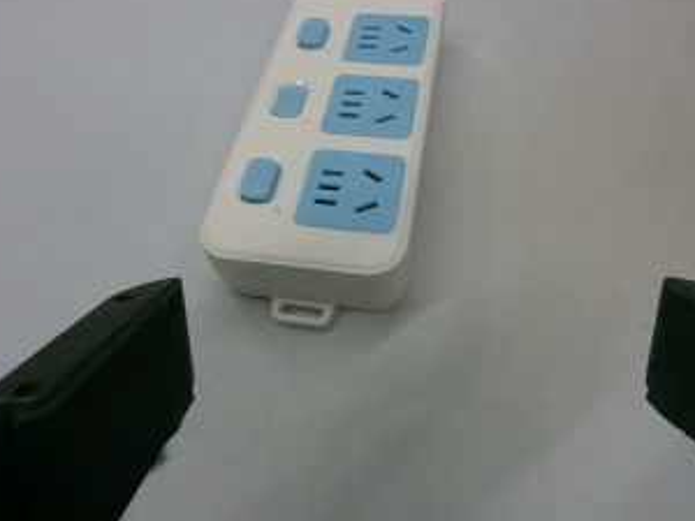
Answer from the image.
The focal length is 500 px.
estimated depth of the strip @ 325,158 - 189 mm
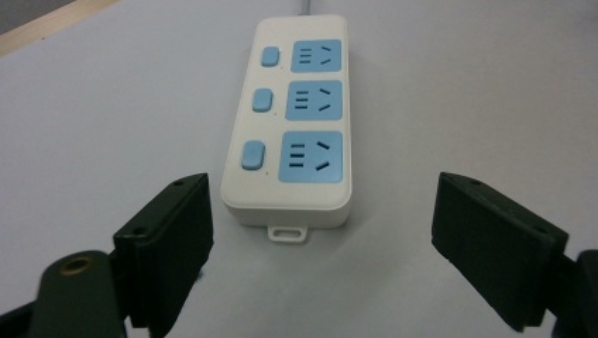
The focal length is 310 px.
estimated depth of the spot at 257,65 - 220 mm
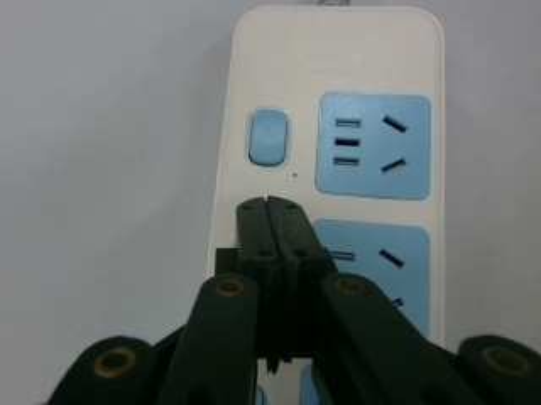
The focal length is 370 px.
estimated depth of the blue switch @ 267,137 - 121 mm
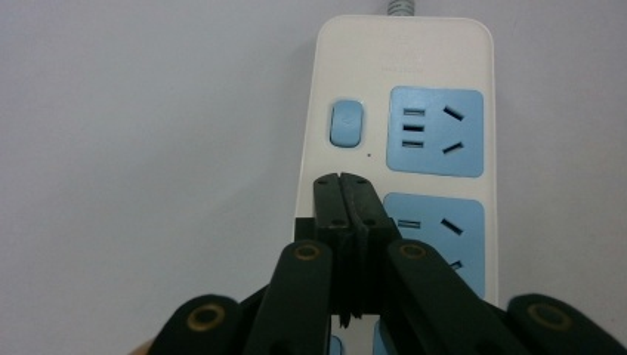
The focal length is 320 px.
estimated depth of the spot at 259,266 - 145 mm
